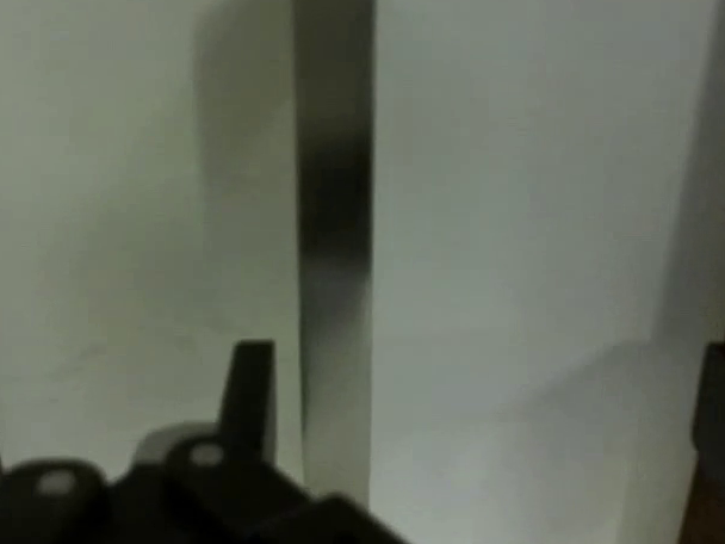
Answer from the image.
what is distance of the straight grey bar handle at 335,148 to the camera
A) 13.8 cm
B) 6.3 cm
=> A) 13.8 cm
What is the depth value of the point at 499,298?
A) 159.4 cm
B) 76.6 cm
C) 36.8 cm
D) 17.7 cm
=> D) 17.7 cm
What's nearer the camera in this picture, the point at 231,178 or the point at 245,523?
A) the point at 231,178
B) the point at 245,523
=> B) the point at 245,523
Depth of the point at 625,48 from the viewer?
A) 11.0 cm
B) 15.5 cm
C) 30.7 cm
D) 21.8 cm
=> B) 15.5 cm
Depth to the point at 506,362, please.
A) 18.3 cm
B) 26.0 cm
=> A) 18.3 cm
Depth reading at the point at 388,43?
A) 8.9 cm
B) 15.6 cm
C) 27.2 cm
=> B) 15.6 cm
depth from camera for the point at 658,173
A) 4.6 cm
B) 2.5 cm
C) 8.7 cm
D) 16.5 cm
=> D) 16.5 cm
